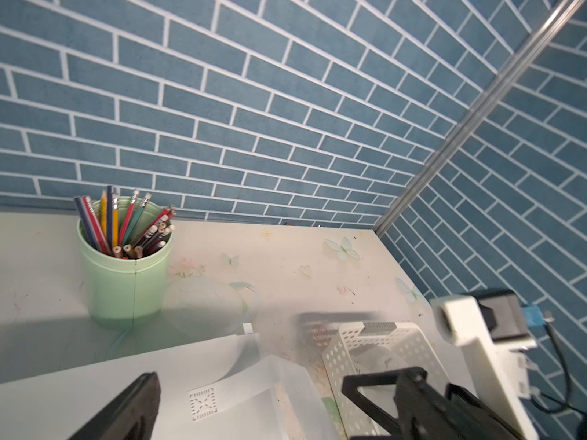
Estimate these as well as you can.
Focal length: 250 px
Determine whether pixel <245, 121> is positioned farther from the camera than pixel <555, 81>. Answer yes or no. Answer: no
Which one is deeper in the image, pixel <343, 330> or pixel <339, 301>? Answer: pixel <339, 301>
i need the depth for pixel <469, 346>
A rough figure will do. Answer: approximately 176 millimetres
How far do you reckon pixel <339, 301> is from pixel <146, 58>? A rough figure will do. Answer: approximately 570 millimetres
